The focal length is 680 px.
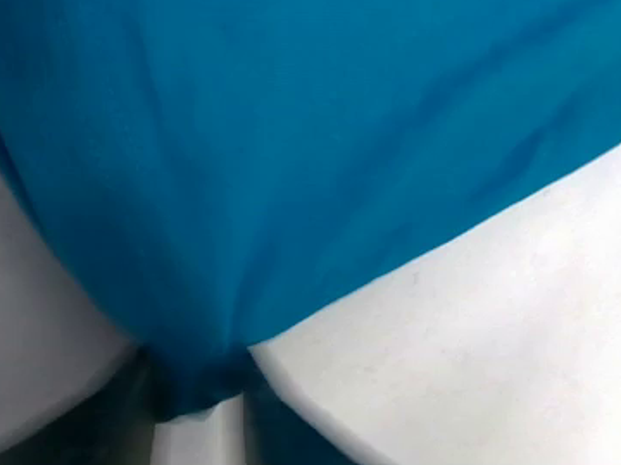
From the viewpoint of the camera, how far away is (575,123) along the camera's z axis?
209 millimetres

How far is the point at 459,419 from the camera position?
22.9 cm

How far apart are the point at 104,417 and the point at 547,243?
6.72 inches

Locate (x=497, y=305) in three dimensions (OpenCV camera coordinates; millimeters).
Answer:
(58, 23, 221)

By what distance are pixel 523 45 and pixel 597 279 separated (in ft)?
0.336

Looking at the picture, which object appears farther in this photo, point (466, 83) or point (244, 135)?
point (466, 83)

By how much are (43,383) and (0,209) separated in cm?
3.9

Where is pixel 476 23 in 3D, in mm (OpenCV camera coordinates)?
(40, -51, 175)

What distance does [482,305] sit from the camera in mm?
216

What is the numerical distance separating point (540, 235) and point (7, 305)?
16.3 centimetres

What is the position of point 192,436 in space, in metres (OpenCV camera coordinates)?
(-0.029, 0.051, 0.164)

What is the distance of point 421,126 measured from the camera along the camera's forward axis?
174mm

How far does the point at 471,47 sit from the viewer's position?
17.6 centimetres

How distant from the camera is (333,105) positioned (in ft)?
0.513

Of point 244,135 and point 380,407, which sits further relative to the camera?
point 380,407

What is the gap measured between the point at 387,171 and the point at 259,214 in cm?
3.7

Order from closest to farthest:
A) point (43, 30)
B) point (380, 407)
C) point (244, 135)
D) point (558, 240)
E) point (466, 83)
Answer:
point (43, 30), point (244, 135), point (466, 83), point (380, 407), point (558, 240)

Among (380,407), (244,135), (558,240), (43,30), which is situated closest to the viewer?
(43,30)

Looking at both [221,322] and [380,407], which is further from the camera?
[380,407]

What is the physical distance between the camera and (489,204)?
0.198 meters

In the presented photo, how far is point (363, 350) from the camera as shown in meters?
0.190

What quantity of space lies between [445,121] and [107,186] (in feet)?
0.295

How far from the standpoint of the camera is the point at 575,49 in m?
0.199
